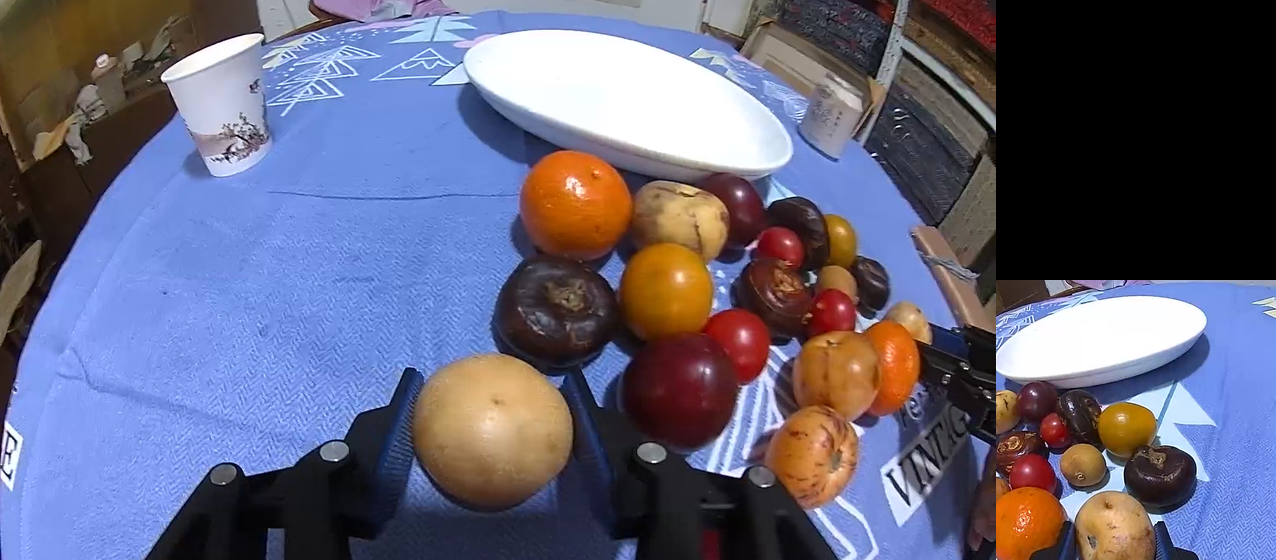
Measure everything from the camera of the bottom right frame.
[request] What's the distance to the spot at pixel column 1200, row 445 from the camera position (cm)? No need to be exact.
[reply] 18 centimetres.
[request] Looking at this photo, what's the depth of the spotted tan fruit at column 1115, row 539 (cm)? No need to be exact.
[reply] 10 centimetres.
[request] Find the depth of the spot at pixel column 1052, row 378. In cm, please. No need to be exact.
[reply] 21 centimetres.
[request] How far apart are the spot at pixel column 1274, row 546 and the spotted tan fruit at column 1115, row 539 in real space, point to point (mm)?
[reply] 86 millimetres.
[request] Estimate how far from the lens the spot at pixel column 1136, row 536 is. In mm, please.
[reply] 101 millimetres.
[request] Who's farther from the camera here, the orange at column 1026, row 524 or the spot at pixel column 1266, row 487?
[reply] The spot at pixel column 1266, row 487.
